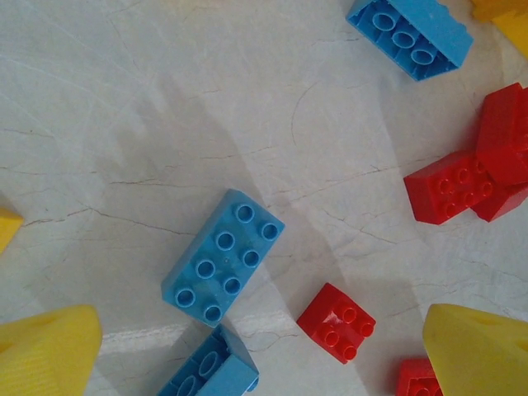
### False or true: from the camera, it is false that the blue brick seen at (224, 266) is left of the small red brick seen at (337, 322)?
False

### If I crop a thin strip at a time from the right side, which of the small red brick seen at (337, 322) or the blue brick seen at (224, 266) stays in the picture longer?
The blue brick

